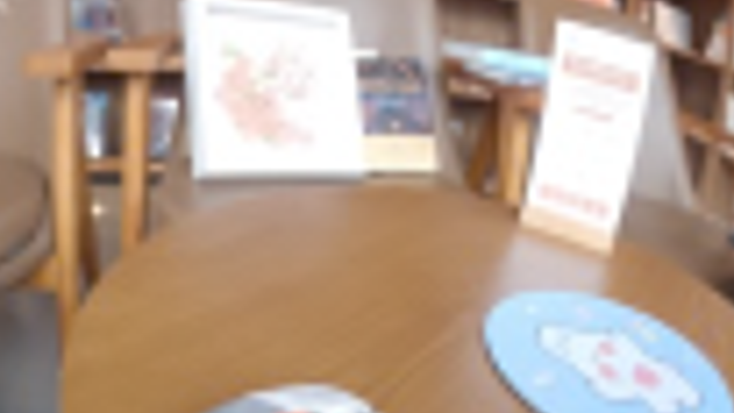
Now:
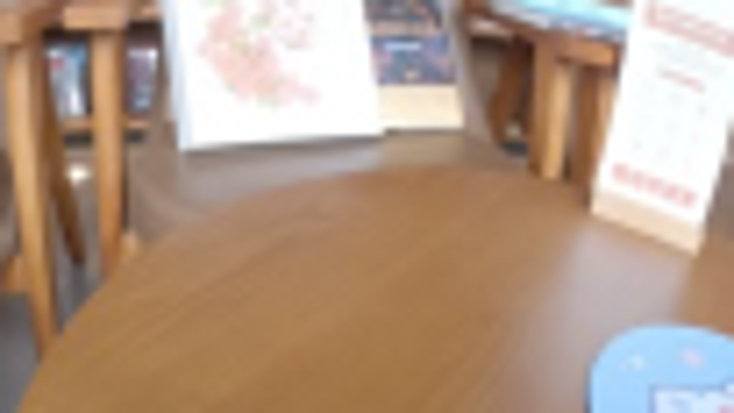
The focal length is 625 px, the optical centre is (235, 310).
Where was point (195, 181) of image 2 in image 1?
[206, 200]
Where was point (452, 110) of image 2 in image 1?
[429, 157]
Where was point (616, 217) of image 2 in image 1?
[541, 225]
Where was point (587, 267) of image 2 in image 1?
[506, 255]
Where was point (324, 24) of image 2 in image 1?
[320, 79]
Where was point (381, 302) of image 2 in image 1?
[338, 264]
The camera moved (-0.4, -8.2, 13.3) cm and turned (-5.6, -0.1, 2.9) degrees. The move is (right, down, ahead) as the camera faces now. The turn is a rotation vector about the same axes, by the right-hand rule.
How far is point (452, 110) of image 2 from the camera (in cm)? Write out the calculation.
Match in image 1: (429, 157)
Lens distortion: too large to triangulate
Depth by eye ≈ 85.8 cm
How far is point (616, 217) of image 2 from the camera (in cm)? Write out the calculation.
Match in image 1: (541, 225)
Lens distortion: too large to triangulate
Depth by eye ≈ 44.0 cm
